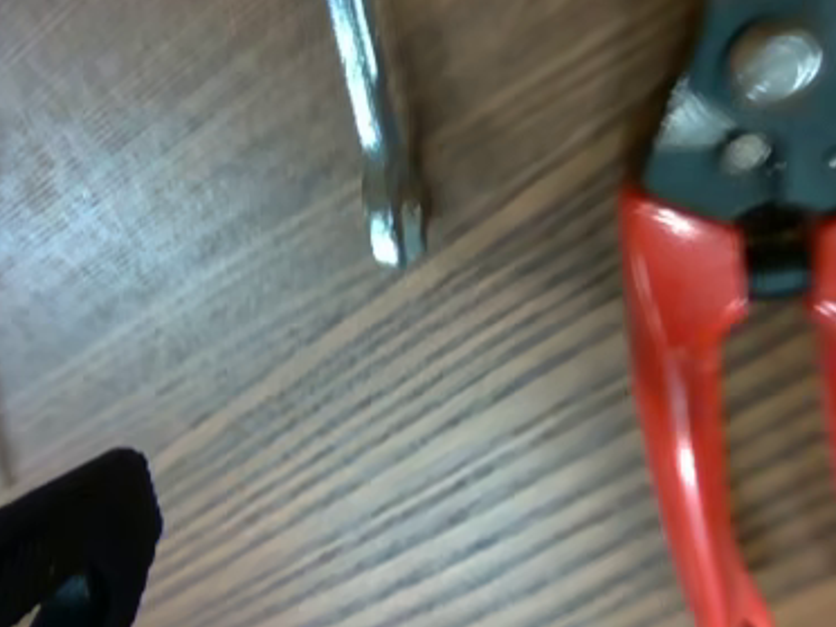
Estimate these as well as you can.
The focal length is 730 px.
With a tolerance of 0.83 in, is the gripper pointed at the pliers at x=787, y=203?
No
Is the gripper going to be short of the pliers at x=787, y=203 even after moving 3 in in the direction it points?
No
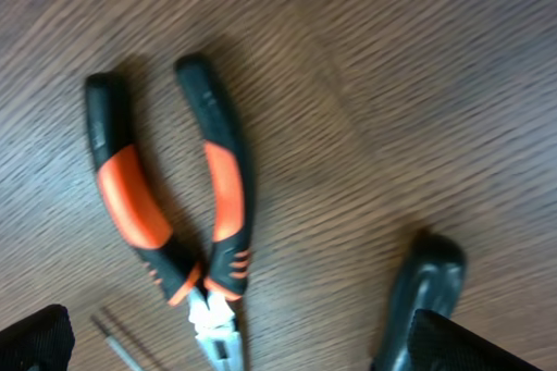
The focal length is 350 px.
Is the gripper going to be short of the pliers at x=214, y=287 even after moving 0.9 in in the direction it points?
Yes
